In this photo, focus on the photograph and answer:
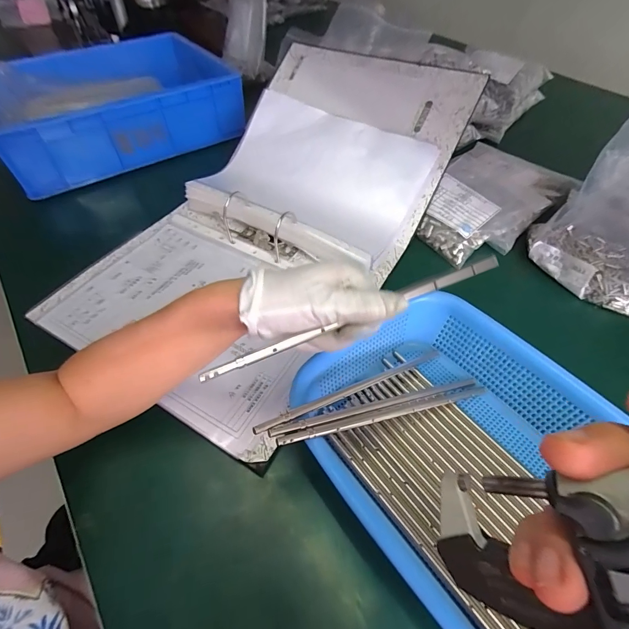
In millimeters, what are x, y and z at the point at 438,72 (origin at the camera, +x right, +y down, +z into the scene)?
(187, -363, 522)

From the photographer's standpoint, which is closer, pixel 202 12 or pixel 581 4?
pixel 202 12

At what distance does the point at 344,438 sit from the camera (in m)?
0.318

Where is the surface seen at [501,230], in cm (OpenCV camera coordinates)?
(25.6, -11.4, 47.7)

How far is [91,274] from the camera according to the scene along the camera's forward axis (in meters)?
0.443

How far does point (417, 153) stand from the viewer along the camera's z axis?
0.497m

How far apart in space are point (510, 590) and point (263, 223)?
441 millimetres

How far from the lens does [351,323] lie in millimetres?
235

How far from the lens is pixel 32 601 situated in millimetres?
213

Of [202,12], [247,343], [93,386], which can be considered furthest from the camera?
[202,12]

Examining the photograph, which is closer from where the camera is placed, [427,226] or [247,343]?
[247,343]

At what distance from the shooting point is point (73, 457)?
30.4 centimetres

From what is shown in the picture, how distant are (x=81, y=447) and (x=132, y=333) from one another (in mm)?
129

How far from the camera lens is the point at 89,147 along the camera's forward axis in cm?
52.8

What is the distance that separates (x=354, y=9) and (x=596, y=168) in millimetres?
459

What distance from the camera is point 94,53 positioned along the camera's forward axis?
0.636 m

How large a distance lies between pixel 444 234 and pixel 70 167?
0.566 meters

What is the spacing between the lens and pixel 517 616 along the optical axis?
0.122 m

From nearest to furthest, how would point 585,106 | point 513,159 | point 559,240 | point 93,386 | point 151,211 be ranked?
point 93,386 < point 559,240 < point 513,159 < point 151,211 < point 585,106

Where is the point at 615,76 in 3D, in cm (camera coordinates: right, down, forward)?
(122.3, -96.4, 141.5)

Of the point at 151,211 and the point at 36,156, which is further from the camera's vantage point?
the point at 151,211

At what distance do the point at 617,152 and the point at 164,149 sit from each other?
2.052 feet

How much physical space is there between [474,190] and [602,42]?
5.004ft
